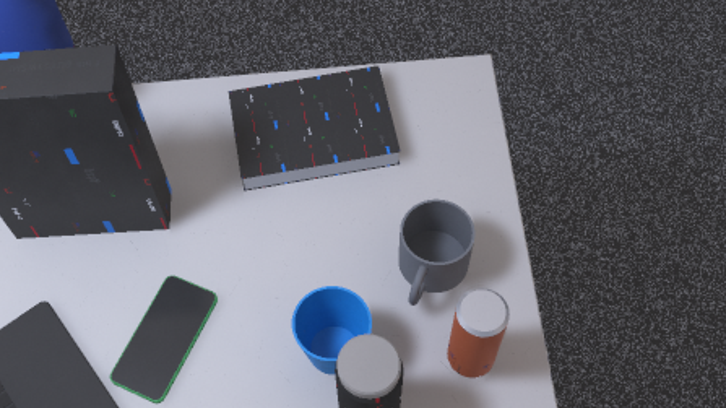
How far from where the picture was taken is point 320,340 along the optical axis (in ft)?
3.461

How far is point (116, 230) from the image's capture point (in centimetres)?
112.3

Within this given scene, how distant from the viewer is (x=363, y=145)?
1153 mm

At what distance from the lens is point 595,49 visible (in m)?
2.390

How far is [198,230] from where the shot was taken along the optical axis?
1.131m

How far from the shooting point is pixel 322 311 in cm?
103.3

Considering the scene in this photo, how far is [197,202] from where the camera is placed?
1150mm

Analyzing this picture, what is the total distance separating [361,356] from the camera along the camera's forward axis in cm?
89.7

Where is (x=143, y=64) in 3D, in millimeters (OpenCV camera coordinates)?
(-581, -371, 2389)

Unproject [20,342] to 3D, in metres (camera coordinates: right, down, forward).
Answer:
(-0.403, 0.163, 1.046)

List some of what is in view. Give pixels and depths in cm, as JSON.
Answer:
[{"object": "box", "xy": [51, 138], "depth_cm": 94.0}, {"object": "cup", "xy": [328, 324], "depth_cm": 105.8}, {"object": "phone", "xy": [163, 338], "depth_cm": 105.2}]
